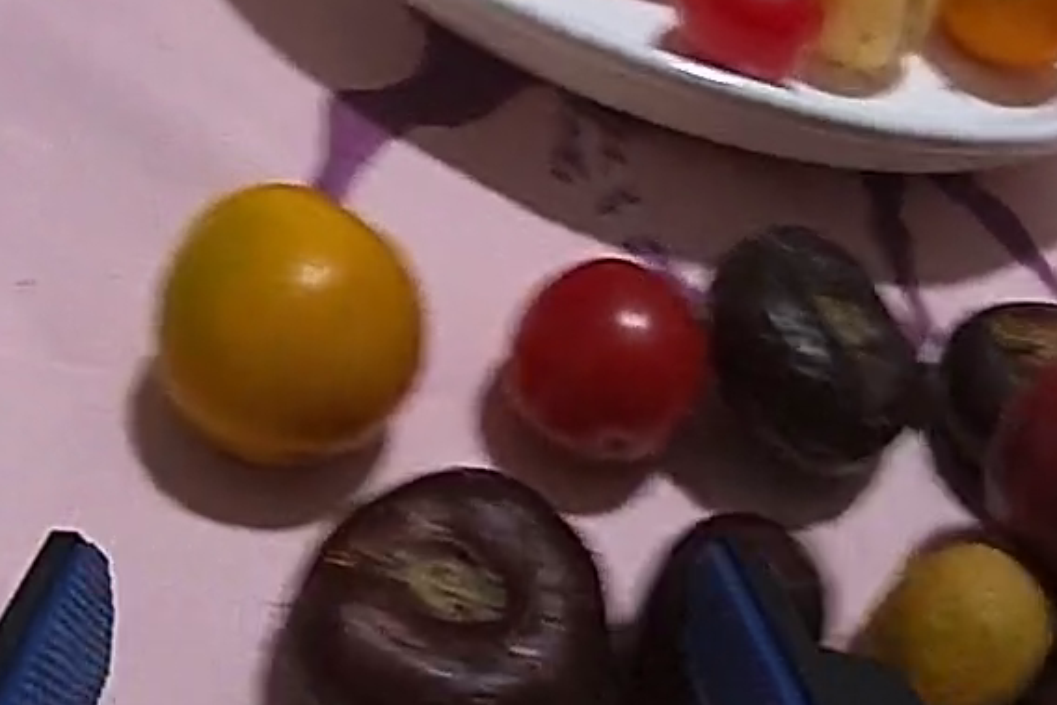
how far the tomato at <603, 367> from the dark purple fruit at <449, 620>
[1] 2.7 cm [2] 1.7 cm [3] 4.4 cm
Answer: [3] 4.4 cm
Compare the tomato at <603, 367> with the dark purple fruit at <449, 620>: which one is closer to the camera?
[1] the dark purple fruit [2] the tomato
Answer: [1] the dark purple fruit
Check whether the width of the tomato at <603, 367> is under 3.9 cm.
[1] No [2] Yes
Answer: [2] Yes
